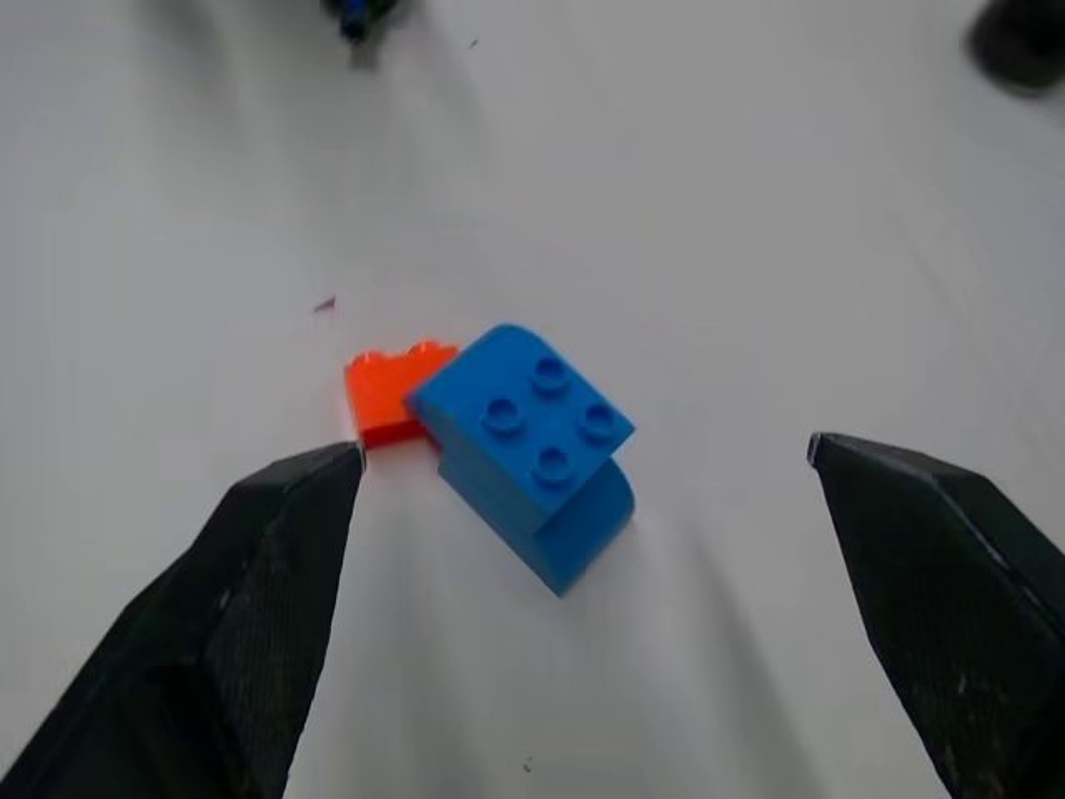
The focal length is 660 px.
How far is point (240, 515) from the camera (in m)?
0.072
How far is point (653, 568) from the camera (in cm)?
18.3
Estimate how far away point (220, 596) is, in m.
0.061
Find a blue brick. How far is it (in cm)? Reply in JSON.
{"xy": [530, 446], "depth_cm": 15.1}
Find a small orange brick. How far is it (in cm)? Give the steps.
Position in the image: (391, 395)
Edge pixels: (398, 353), (413, 440)
Size in pixels = √((413 - 398)² + (440 - 353)²) = 88 px
Real size ≈ 2.5 cm
Distance = focal length × real size / size in pixels = 660 × 2.5 / 88 = 18.8 cm
